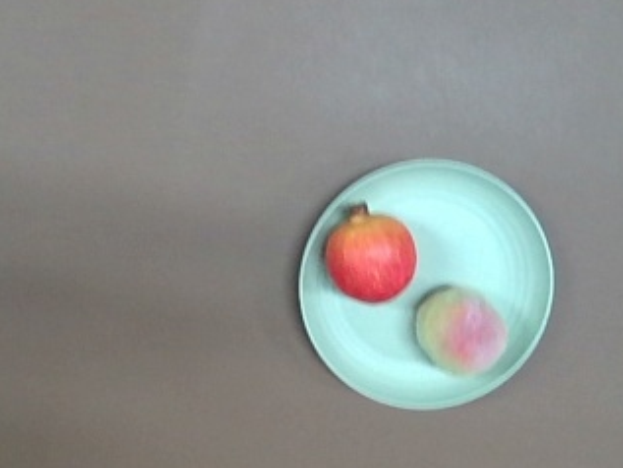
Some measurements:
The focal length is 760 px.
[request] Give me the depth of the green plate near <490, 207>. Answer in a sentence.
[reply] That's 687 mm.
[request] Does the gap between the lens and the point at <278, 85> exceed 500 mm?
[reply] yep
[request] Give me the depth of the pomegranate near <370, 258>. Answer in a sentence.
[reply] That's 623 mm.
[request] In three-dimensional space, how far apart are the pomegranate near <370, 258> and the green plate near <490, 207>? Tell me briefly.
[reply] Around 135 mm, point to point.
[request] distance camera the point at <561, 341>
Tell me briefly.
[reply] Approximately 711 mm.
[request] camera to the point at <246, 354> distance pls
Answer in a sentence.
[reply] That's 710 mm.
